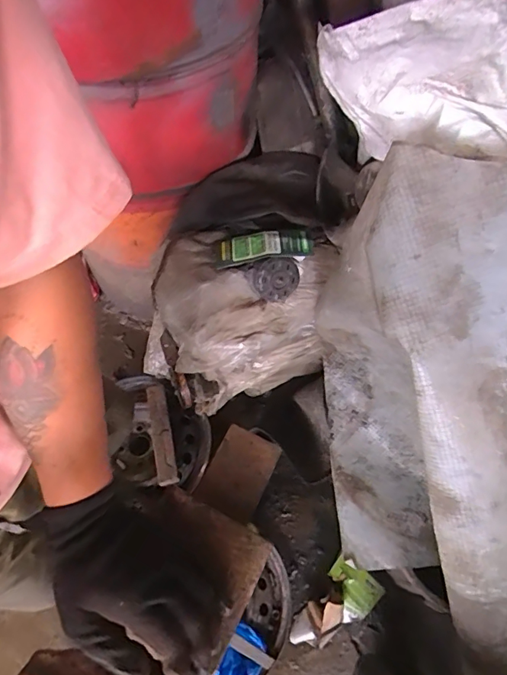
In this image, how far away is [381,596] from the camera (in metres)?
1.16

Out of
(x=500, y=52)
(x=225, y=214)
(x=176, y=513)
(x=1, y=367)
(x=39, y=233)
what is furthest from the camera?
(x=225, y=214)

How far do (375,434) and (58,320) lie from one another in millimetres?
935

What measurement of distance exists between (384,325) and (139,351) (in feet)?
3.29

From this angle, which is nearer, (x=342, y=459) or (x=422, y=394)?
(x=422, y=394)

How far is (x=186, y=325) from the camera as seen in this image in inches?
37.86

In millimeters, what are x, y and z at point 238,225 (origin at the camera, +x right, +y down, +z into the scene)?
(-33, -260, 1032)

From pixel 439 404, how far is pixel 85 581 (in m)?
0.54

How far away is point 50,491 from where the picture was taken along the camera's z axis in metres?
0.37

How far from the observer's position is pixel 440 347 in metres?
0.68

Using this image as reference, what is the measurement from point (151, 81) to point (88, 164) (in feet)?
2.05

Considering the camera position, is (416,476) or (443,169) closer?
(443,169)

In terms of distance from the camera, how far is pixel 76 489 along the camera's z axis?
0.37 meters

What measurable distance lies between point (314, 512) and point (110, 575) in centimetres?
105.8

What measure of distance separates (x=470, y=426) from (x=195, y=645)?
523 millimetres

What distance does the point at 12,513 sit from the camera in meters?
0.52

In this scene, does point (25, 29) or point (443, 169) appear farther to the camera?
point (443, 169)

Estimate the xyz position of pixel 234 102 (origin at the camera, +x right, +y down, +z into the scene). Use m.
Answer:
(-0.040, -0.500, 0.938)

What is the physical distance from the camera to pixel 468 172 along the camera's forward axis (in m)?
0.63

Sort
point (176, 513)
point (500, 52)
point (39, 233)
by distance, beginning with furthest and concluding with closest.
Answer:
point (500, 52)
point (176, 513)
point (39, 233)

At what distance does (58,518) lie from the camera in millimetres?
379

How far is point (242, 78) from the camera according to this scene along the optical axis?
3.221ft

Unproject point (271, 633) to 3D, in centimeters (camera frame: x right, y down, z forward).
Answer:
(4.3, 68.1, 105.4)
